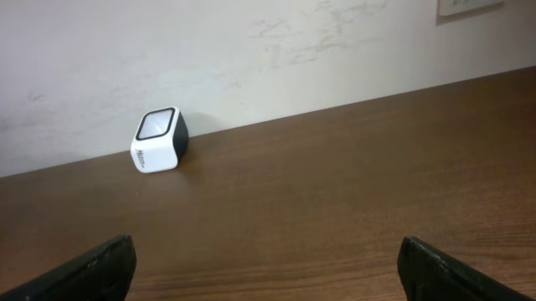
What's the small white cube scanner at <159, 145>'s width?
That'd be about 115 millimeters.
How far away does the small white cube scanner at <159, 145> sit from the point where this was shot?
511 millimeters or so.
